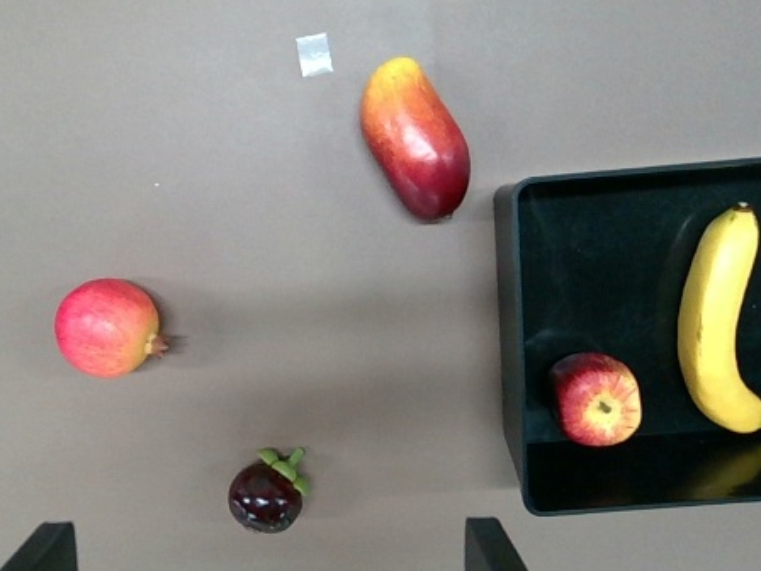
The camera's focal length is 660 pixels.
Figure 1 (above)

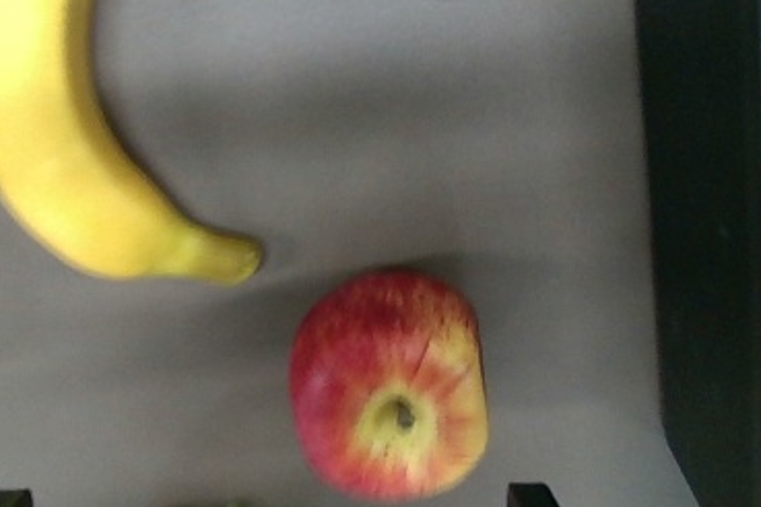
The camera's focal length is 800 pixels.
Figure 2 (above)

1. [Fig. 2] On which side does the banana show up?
Left.
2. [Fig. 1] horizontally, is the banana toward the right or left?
Right.
